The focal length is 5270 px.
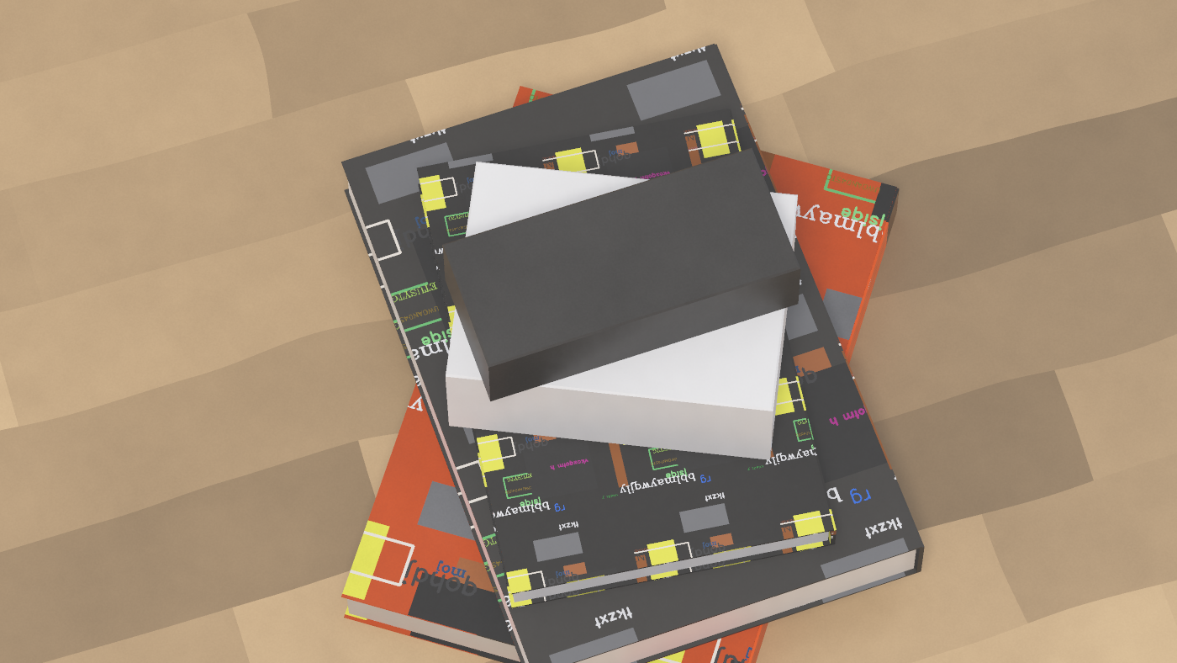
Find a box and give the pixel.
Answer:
(621, 273)

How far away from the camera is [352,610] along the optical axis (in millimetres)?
2160

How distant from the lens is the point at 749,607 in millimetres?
2122

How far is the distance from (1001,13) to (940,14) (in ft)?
0.09

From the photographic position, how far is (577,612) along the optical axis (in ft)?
6.93

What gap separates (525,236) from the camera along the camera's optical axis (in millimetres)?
2072

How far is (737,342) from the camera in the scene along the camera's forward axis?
2.09 m

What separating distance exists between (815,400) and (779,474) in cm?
4.6

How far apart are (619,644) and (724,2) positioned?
0.33 meters

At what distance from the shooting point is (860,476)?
213.5cm

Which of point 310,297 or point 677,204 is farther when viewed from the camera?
point 310,297

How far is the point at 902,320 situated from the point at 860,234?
4.1 cm

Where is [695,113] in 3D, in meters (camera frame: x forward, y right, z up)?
(2.206, 0.045, 0.091)

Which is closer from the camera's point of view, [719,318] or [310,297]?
[719,318]

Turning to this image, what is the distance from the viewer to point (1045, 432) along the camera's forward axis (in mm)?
2199

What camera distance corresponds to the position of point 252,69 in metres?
2.27

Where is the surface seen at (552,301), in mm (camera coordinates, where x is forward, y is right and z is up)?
(2060, -14, 12)

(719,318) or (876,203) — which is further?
(876,203)
